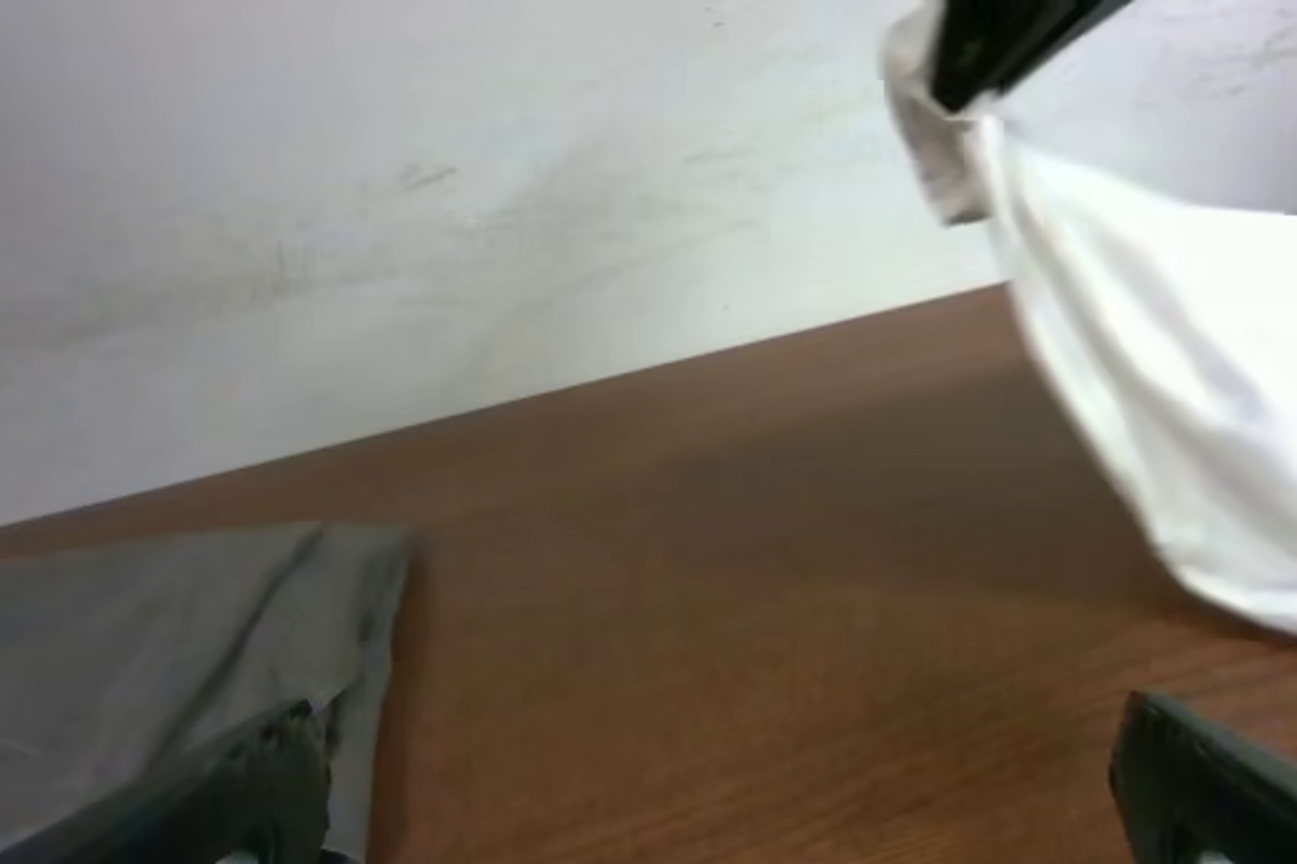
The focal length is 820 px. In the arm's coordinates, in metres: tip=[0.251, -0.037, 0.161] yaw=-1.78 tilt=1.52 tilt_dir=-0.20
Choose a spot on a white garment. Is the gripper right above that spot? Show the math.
White garment: pixel (1283, 351)
Going straight down, the gripper lands: below the image
Error right in the image ≈ 0.181 m
Error up in the image ≈ 0.183 m
Image right, in the arm's axes = (cos(yaw), sin(yaw)) = (cos(-1.78), sin(-1.78)) = (-0.208, -0.978)
Image up, in the arm's axes = (-sin(yaw), cos(yaw)) = (0.978, -0.208)
Move = error right × image right + error up × image up = 0.181 × (-0.208, -0.978) + 0.183 × (0.978, -0.208) = (0.141, -0.215) m
New position = tip + move = (0.251, -0.037) + (0.141, -0.215) = (0.392, -0.252) m
Length of the move = √(0.141² + (-0.215)²) = 0.257 m
Lined up (within 0.02 m)? 0.257 ≥ 0.02, so no
